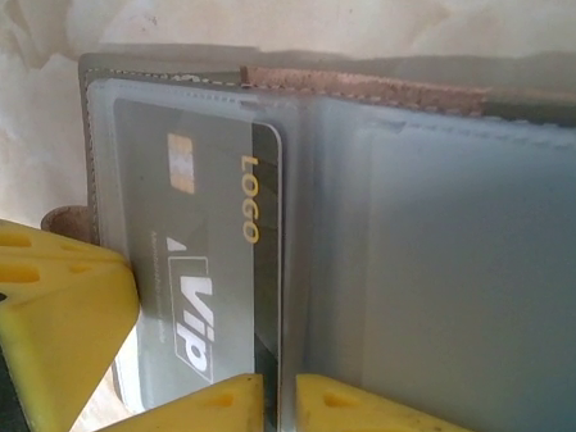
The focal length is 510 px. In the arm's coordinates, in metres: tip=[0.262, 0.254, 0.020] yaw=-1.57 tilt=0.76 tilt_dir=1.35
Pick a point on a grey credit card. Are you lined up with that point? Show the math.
Grey credit card: pixel (202, 176)
Spot straight below the gripper: (280, 398)
Error right in the picture ≈ -0.020 m
Error up in the picture ≈ 0.039 m
Picture right, in the arm's axes = (cos(yaw), sin(yaw)) = (cos(-1.57), sin(-1.57)) = (0.001, -1.000)
Picture up, in the arm's axes = (-sin(yaw), cos(yaw)) = (1.000, 0.001)
Move = error right × picture right + error up × picture up = -0.020 × (0.001, -1.000) + 0.039 × (1.000, 0.001) = (0.039, 0.020) m
Target = tip + move = (0.262, 0.254) + (0.039, 0.020) = (0.301, 0.274) m
Distance to move = √(0.039² + 0.020²) = 0.044 m
Lined up (within 0.02 m)? 0.044 ≥ 0.02, so no
